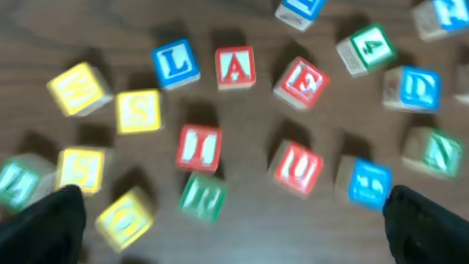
The span of the yellow block seen at <139, 103> from edge to edge is 32 millimeters.
In reality, the green block seen at <205, 191> is 29 millimeters wide.
The span of the blue block seen at <175, 65> from edge to edge is 31 millimeters.
Measured from the camera, the blue block seen at <175, 65> is 256 millimeters away.
